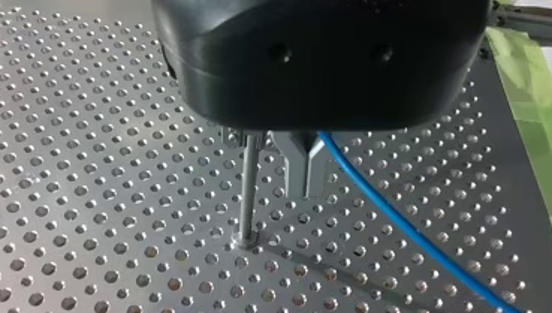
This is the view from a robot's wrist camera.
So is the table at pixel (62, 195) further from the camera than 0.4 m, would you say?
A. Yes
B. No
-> B
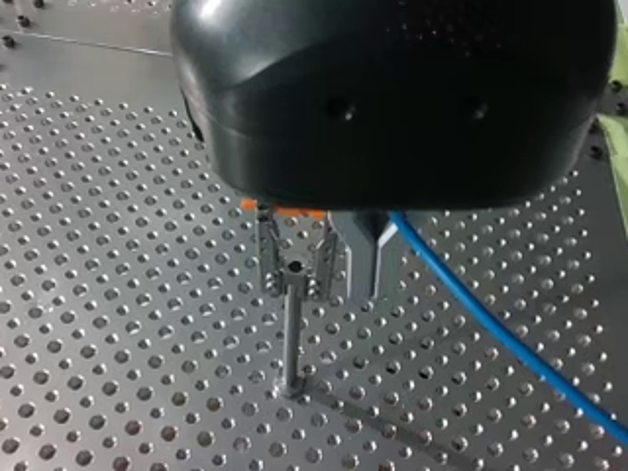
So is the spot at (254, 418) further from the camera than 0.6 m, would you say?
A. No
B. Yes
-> A
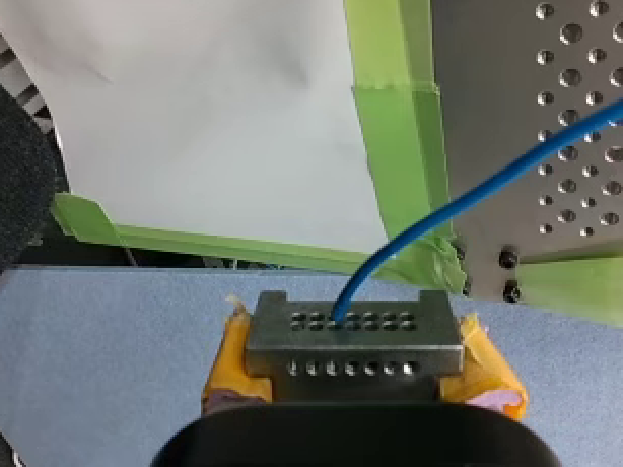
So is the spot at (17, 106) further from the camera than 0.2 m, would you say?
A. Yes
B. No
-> A
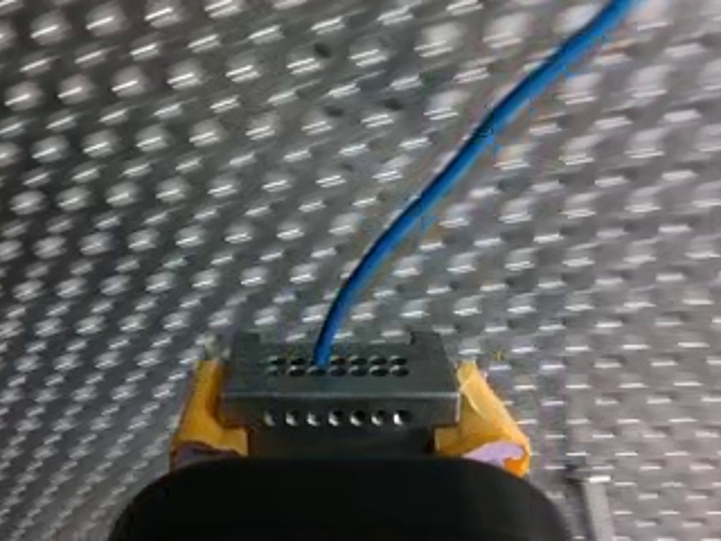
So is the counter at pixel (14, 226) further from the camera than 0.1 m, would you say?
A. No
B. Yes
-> B
